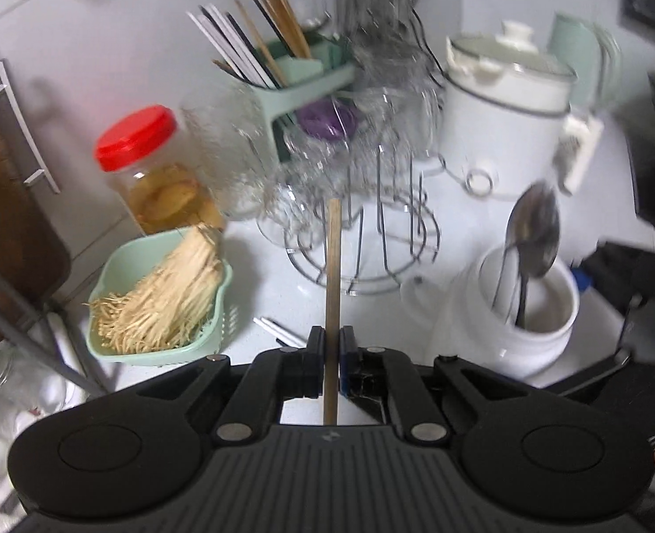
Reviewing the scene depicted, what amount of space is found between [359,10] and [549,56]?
11.62 inches

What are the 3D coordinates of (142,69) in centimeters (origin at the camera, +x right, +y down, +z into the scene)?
(-20.8, -21.7, 27.8)

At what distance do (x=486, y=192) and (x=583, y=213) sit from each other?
16.7 centimetres

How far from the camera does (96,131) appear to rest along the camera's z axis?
276 millimetres

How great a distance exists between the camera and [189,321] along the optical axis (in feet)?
0.85

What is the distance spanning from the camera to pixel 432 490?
4.5 cm

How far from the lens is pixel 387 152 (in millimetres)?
328

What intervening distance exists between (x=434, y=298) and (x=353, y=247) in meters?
0.10

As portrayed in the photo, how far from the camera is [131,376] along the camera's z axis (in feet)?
0.89

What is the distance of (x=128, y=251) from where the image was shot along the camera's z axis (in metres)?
0.30

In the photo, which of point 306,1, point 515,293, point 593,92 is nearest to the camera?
point 515,293

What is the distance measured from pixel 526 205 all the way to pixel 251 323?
9.75 inches

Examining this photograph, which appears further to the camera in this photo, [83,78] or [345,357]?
[83,78]

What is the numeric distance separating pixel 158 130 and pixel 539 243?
1.003 feet

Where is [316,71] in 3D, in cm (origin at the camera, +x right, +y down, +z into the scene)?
(-1.4, -22.9, 34.3)

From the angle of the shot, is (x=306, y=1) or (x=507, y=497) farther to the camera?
(x=306, y=1)

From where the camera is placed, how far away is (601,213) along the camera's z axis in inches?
13.88

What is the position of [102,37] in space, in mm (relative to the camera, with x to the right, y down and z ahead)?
(-234, -234, 219)

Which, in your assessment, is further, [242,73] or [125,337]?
[242,73]

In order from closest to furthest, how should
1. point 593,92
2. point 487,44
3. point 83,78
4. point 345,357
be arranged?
point 345,357 → point 83,78 → point 487,44 → point 593,92

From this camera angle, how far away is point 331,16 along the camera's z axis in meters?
0.38

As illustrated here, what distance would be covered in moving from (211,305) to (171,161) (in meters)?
0.15

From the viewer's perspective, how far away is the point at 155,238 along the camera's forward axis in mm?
298
